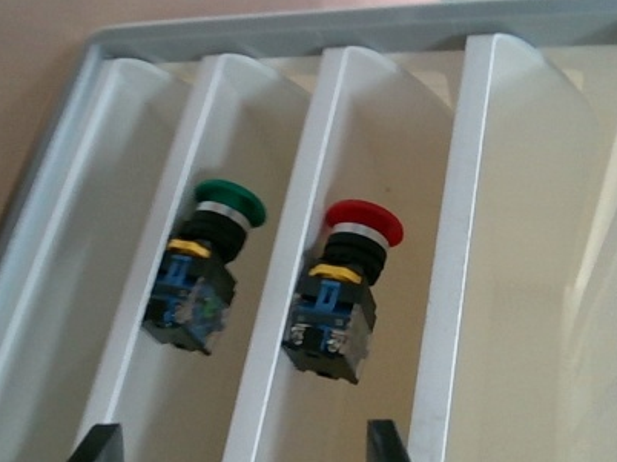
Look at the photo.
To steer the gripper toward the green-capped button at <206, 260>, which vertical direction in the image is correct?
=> up
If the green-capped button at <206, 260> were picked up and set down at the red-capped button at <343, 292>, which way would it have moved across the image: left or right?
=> right
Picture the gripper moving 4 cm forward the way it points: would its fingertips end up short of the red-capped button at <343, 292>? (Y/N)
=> Y
